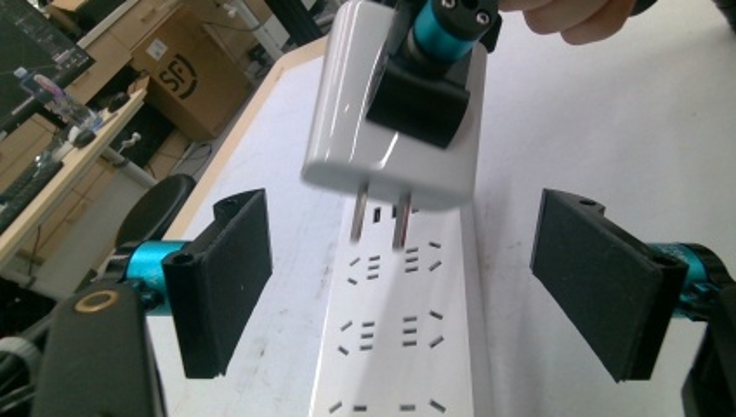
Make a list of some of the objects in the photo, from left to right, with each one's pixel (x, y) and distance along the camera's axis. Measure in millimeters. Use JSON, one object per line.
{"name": "clear plastic bottle", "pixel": [37, 86], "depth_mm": 1441}
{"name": "black stool", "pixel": [153, 214], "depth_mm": 1178}
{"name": "cardboard box", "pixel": [191, 82], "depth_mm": 2611}
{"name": "white power strip", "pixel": [403, 334], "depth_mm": 194}

